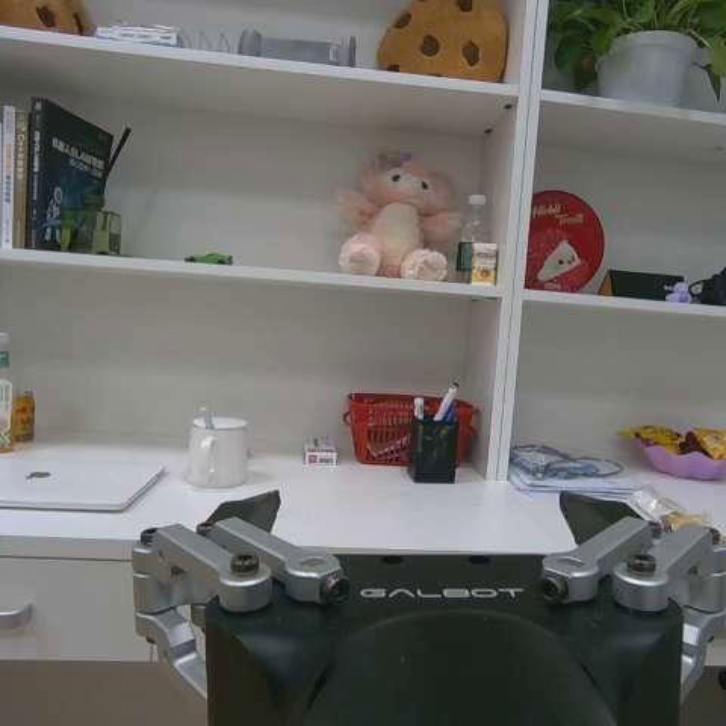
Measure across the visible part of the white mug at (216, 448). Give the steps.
True size: about 8.8 cm
Edge pixels: (188, 448), (247, 448)
Apparent size = 247 - 188 = 59 px
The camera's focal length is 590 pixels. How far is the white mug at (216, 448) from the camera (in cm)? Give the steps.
Distance from the camera = focal length * true size / apparent size = 590 * 8.8 / 59 = 88.0 cm
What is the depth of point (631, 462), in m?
1.328
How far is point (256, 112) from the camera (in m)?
1.175
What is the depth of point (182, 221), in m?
1.207
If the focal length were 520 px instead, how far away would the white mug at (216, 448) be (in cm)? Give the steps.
Distance from the camera = focal length * true size / apparent size = 520 * 8.8 / 59 = 77.6 cm
